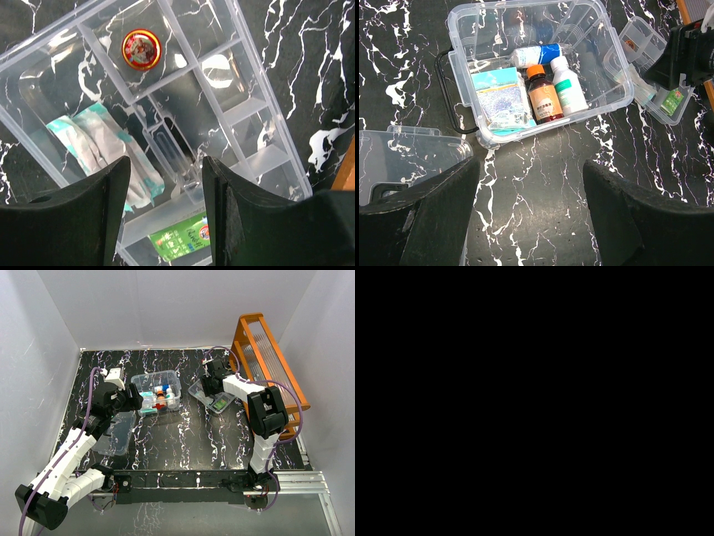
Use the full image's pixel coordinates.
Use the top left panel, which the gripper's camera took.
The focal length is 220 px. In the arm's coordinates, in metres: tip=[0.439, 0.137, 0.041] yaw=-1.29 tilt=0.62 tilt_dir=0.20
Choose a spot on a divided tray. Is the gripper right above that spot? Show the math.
Divided tray: pixel (216, 75)
Where the gripper would land: (165, 148)
Offset right in the image ~ 0.038 m
Offset up in the image ~ 0.057 m
Image right, in the arm's axes = (cos(yaw), sin(yaw)) = (cos(-1.29), sin(-1.29)) = (0.277, -0.961)
Image up, in the arm's axes = (-sin(yaw), cos(yaw)) = (0.961, 0.277)
Move = offset right * image right + offset up * image up = 0.038 * (0.277, -0.961) + 0.057 * (0.961, 0.277) = (0.065, -0.021) m
Target = tip + move = (0.439, 0.137) + (0.065, -0.021) = (0.504, 0.116) m
Length of the move = sqrt(0.065**2 + (-0.021)**2) = 0.068 m
Lined up (within 0.02 m)? 0.068 >= 0.02, so no
